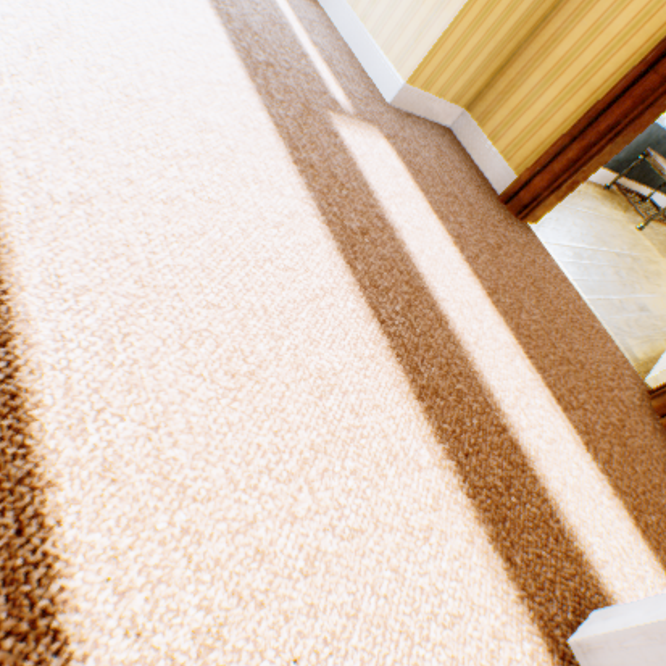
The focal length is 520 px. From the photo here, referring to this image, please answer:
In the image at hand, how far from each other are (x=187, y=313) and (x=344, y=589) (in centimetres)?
77

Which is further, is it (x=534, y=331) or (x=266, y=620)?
(x=534, y=331)

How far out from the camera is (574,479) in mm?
1956

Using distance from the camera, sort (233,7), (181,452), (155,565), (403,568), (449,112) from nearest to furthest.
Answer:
1. (155,565)
2. (181,452)
3. (403,568)
4. (233,7)
5. (449,112)

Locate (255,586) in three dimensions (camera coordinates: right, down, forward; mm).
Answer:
(-155, 510, 1075)

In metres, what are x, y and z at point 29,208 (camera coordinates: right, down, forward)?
(-0.74, -0.31, 1.27)

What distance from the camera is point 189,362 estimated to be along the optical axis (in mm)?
1282

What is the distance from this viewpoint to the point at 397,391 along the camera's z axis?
167cm

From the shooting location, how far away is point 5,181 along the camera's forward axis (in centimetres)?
127

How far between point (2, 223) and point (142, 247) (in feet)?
1.05

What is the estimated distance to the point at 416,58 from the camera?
300 cm

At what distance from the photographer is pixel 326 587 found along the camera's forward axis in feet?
3.80

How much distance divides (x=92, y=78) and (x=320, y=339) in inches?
45.3

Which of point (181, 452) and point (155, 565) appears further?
point (181, 452)

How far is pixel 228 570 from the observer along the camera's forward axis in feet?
3.48

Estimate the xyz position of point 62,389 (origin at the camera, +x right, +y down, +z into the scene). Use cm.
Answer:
(-55, 11, 107)

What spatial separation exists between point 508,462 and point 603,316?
1.84 metres

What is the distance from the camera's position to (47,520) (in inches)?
36.8

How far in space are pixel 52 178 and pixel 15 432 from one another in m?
0.72

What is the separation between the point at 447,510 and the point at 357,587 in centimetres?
41

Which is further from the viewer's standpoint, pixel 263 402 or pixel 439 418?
pixel 439 418

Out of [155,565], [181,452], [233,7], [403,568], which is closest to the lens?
[155,565]

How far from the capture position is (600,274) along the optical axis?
3.64 metres
